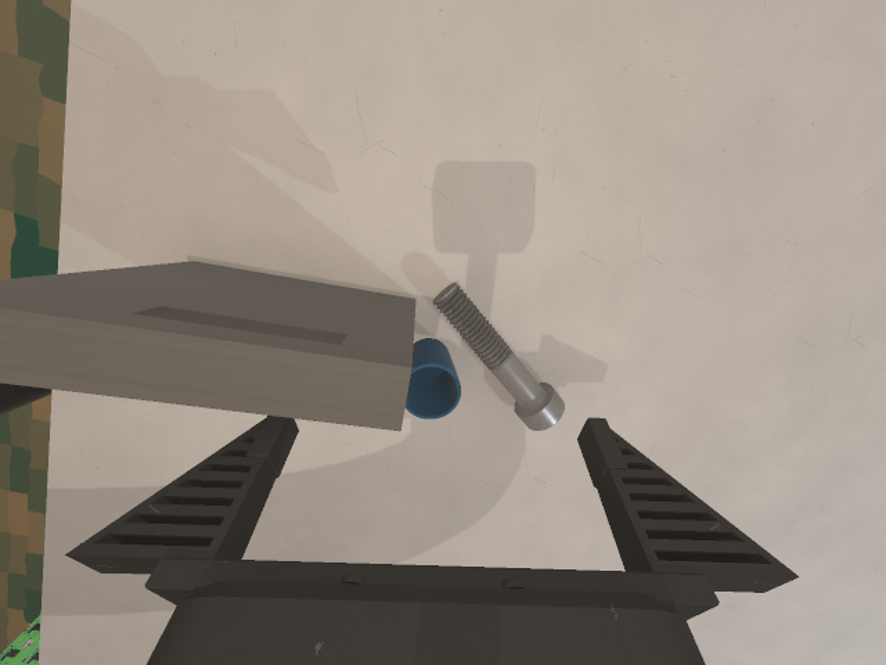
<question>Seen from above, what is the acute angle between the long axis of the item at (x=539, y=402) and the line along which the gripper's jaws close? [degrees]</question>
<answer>49 degrees</answer>
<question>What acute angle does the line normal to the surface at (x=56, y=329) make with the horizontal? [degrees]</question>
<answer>90 degrees</answer>
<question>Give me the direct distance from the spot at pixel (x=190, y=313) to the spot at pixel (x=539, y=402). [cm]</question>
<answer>18.8 cm</answer>
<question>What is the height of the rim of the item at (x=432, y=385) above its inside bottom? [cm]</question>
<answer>4.7 cm</answer>
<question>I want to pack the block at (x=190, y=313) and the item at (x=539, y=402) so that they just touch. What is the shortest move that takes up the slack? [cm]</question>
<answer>1.0 cm</answer>
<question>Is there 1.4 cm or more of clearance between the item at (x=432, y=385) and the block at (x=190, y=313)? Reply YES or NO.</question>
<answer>NO</answer>
